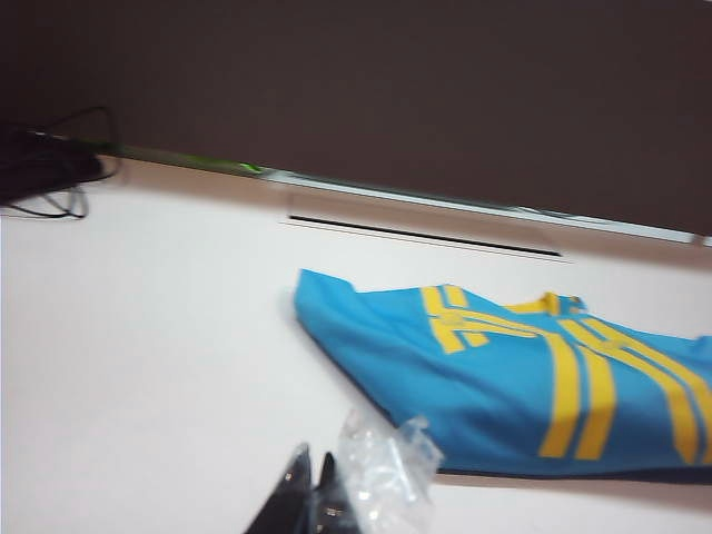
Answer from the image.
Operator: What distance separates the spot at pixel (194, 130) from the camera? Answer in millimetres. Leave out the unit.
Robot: 711
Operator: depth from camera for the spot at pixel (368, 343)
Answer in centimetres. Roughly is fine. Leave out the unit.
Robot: 36
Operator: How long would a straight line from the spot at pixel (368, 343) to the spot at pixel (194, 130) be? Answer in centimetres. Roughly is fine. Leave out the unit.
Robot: 49
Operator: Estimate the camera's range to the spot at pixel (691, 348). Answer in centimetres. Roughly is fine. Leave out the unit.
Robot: 50
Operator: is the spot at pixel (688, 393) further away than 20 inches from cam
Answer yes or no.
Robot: No
